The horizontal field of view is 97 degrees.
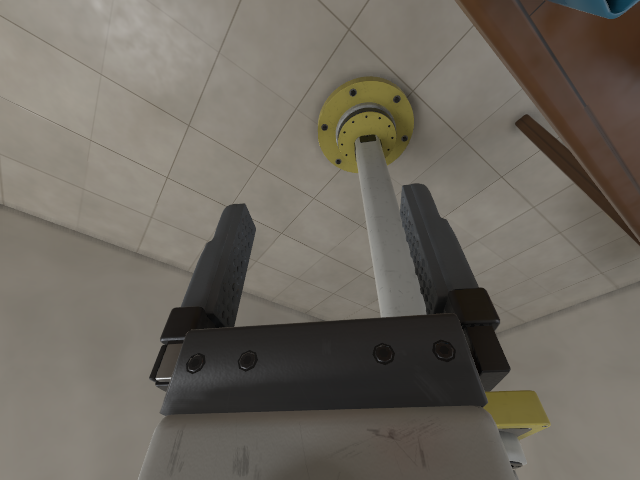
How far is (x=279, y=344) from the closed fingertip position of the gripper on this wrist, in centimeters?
7.4

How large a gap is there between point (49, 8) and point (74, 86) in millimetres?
223

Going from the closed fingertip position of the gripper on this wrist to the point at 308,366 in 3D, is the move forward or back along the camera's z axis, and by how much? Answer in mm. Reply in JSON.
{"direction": "back", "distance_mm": 66}

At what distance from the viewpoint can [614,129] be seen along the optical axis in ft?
1.12

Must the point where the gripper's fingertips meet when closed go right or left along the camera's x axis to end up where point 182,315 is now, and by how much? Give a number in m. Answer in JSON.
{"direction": "left", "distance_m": 0.044}

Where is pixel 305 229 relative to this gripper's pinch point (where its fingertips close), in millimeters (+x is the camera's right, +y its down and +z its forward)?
(-79, -41, 1382)

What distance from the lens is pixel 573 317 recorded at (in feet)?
6.71

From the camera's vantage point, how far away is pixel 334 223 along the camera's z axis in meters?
1.48

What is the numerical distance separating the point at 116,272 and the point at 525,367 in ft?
9.35

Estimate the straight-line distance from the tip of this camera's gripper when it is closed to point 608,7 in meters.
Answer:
0.23

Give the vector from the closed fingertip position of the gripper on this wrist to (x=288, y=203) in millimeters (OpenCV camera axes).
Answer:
(-156, -164, 1252)

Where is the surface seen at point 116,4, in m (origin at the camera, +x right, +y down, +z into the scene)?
(-0.599, -0.693, 0.833)

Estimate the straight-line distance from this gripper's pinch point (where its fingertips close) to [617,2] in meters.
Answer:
0.25

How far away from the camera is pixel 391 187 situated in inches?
31.45

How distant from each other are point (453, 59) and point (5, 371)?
6.575 feet

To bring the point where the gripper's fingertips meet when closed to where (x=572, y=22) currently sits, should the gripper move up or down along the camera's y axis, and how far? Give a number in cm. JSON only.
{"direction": "up", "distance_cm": 19.0}

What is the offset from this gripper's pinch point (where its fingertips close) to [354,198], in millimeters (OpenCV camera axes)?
(164, -184, 1228)

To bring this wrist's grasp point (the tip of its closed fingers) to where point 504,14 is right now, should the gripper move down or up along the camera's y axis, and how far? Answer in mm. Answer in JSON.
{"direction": "up", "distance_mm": 195}

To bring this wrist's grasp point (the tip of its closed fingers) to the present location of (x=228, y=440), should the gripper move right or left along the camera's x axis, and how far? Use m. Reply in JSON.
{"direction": "left", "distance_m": 0.020}

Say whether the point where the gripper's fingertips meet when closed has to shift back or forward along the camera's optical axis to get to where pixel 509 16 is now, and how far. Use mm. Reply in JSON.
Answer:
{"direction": "forward", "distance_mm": 134}
